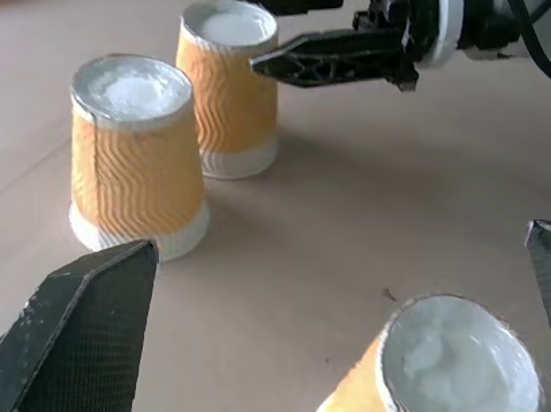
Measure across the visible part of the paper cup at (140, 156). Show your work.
Physical size ≈ 6.1 cm
Edge pixels: (74, 156), (199, 157)
Apparent size = √((199 - 74)² + (157 - 156)²) = 125 px
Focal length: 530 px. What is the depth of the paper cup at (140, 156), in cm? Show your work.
Depth = focal length × physical size / apparent size = 530 × 6.1 / 125 = 25.9 cm
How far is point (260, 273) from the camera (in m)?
0.29
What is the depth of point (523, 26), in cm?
27.1
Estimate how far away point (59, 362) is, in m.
0.06
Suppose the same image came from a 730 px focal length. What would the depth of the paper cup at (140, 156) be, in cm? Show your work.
Depth = focal length × physical size / apparent size = 730 × 6.1 / 125 = 35.6 cm
